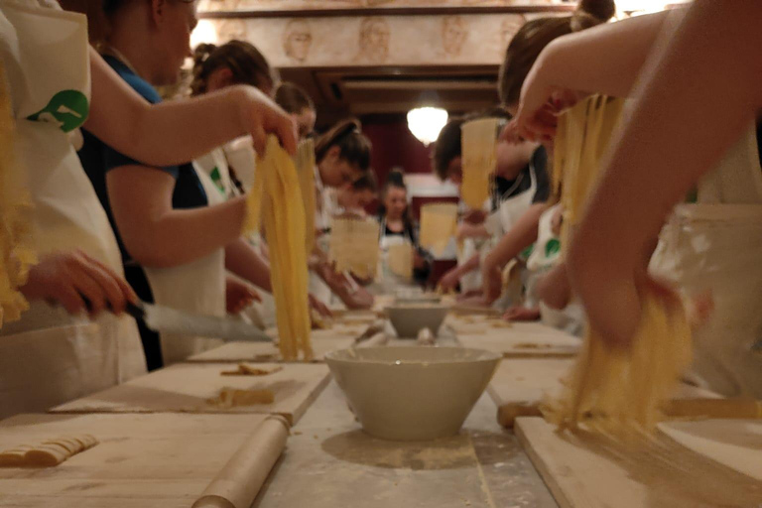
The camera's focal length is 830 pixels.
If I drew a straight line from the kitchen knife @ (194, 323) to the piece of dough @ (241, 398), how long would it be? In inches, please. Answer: 5.7 inches.
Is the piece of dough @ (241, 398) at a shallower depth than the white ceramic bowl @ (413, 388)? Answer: No.
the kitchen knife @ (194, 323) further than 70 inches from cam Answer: No.
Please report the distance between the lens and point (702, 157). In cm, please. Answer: 75.2 centimetres.
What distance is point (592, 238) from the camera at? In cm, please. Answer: 82.1 centimetres.
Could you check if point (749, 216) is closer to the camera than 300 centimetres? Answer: Yes.
